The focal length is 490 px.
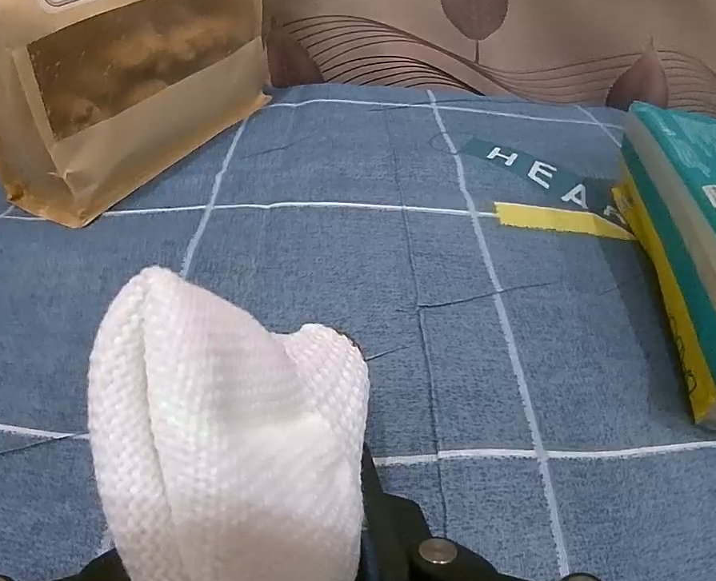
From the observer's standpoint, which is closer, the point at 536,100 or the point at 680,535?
the point at 680,535

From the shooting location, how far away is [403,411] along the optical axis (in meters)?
0.146

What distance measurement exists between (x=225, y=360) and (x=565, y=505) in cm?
11.1

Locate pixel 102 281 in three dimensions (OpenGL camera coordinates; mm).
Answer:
(-103, 5, -181)

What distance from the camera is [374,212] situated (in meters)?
0.221

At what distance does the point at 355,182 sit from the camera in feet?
0.781

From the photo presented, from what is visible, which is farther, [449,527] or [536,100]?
[536,100]

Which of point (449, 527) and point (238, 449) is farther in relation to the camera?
point (449, 527)

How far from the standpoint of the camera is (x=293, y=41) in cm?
32.3

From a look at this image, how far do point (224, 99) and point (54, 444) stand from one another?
0.222 metres

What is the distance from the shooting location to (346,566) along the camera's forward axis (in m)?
0.067

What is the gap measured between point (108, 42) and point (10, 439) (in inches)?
7.00

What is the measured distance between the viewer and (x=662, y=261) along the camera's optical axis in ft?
0.594

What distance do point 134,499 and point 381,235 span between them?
0.168m

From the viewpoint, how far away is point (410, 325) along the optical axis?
172mm

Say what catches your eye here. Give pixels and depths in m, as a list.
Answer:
- blue checked tablecloth [488,367]: 0.160 m
- white knitted cloth [232,455]: 0.058 m
- brown snack bag [112,15]: 0.183 m

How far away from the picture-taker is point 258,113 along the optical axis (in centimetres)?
29.9

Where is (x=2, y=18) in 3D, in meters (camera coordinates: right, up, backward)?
(-0.133, 0.113, -0.134)
